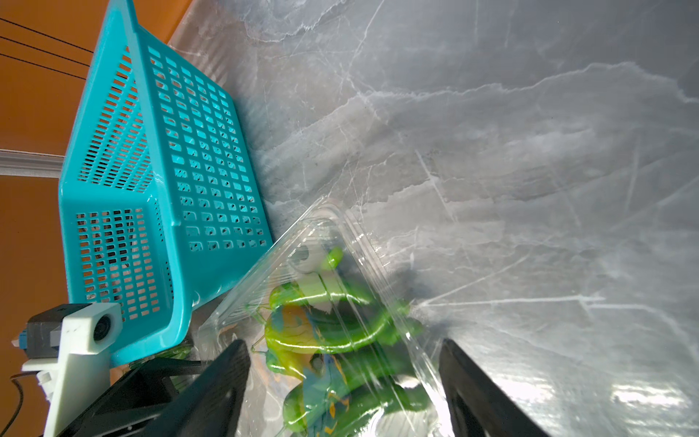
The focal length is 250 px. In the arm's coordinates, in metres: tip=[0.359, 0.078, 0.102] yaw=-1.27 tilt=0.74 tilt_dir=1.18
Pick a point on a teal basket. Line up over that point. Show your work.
Teal basket: at (176, 135)
Where the gripper would land: (419, 290)
Offset right in the picture ≈ -0.162 m
Offset up in the picture ≈ 0.105 m
Picture right, in the arm's axes = (cos(yaw), sin(yaw)) = (cos(-1.27), sin(-1.27)) = (0.296, -0.955)
Picture up, in the arm's axes = (-sin(yaw), cos(yaw)) = (0.955, 0.296)
Move = offset right * picture right + offset up * picture up = -0.162 * (0.296, -0.955) + 0.105 * (0.955, 0.296) = (0.052, 0.186) m
Goal = tip + move = (0.359, 0.078) + (0.052, 0.186) = (0.411, 0.264) m
Distance to move = sqrt(0.052^2 + 0.186^2) = 0.193 m
Lined up already (within 0.02 m)? 0.193 >= 0.02, so no
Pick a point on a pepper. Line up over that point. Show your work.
Pepper: at (353, 369)
Where the gripper would land: (419, 290)
Offset right in the picture ≈ -0.037 m
Offset up in the picture ≈ -0.051 m
Picture right, in the arm's axes = (cos(yaw), sin(yaw)) = (cos(-1.27), sin(-1.27)) = (0.296, -0.955)
Picture up, in the arm's axes = (-sin(yaw), cos(yaw)) = (0.955, 0.296)
Move = offset right * picture right + offset up * picture up = -0.037 * (0.296, -0.955) + (-0.051) * (0.955, 0.296) = (-0.060, 0.020) m
Goal = tip + move = (0.359, 0.078) + (-0.060, 0.020) = (0.299, 0.098) m
Distance to move = sqrt((-0.060)^2 + 0.020^2) = 0.063 m
Lined up already (within 0.02 m)? 0.063 >= 0.02, so no
